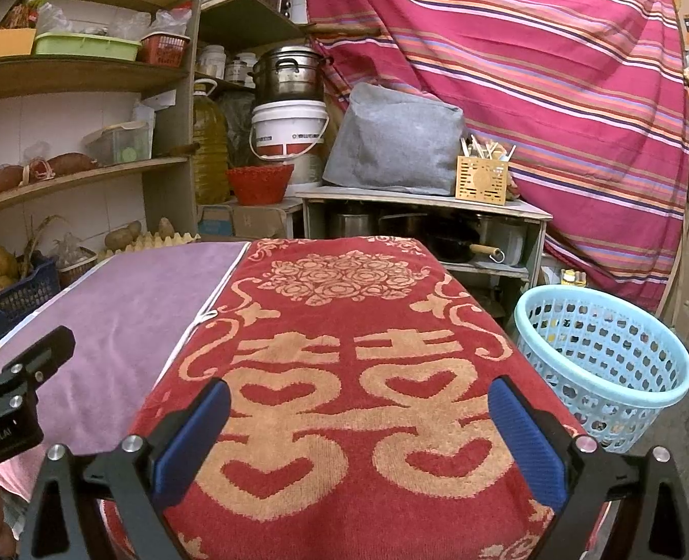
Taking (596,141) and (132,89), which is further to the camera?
(596,141)

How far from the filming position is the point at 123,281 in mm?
456

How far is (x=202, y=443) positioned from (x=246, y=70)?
1.478 meters

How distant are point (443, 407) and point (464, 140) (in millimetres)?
910

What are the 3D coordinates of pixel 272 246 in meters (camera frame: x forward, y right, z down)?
(0.575, -0.134, -0.062)

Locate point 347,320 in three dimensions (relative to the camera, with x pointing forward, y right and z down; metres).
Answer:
(0.340, 0.003, 0.044)

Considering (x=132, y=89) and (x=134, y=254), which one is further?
(x=132, y=89)

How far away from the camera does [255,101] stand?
106.5 cm

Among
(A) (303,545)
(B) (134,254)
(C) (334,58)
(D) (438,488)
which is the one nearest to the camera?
(A) (303,545)

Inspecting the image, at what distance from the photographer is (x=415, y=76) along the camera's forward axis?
105.9 cm

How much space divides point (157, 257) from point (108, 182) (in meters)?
0.562

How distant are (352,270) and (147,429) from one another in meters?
0.362

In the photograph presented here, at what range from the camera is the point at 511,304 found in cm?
99.7

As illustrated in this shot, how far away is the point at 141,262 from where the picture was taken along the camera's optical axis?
1.778ft

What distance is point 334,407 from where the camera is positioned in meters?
0.217

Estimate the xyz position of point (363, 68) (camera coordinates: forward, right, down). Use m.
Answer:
(1.095, 0.071, -0.877)

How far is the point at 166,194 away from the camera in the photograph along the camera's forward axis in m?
0.941

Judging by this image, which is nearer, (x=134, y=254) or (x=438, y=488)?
(x=438, y=488)

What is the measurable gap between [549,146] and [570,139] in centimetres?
11.3

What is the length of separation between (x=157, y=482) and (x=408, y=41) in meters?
1.409

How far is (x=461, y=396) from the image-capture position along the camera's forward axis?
8.69 inches

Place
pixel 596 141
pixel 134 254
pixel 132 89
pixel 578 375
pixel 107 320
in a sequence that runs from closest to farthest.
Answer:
pixel 578 375 < pixel 107 320 < pixel 134 254 < pixel 132 89 < pixel 596 141

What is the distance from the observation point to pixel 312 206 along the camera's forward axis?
0.998 metres
